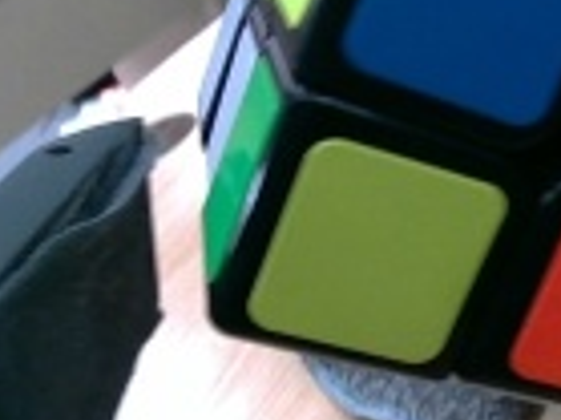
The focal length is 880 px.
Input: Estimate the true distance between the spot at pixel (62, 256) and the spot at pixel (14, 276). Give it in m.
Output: They're about 0.005 meters apart.
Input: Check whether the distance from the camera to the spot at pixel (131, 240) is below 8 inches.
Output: yes
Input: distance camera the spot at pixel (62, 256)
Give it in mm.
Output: 80 millimeters from the camera.
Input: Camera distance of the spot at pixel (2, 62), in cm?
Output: The spot at pixel (2, 62) sits about 163.1 centimeters away.
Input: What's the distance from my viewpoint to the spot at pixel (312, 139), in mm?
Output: 85 millimeters, roughly.
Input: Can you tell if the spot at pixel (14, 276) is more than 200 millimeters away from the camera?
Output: no
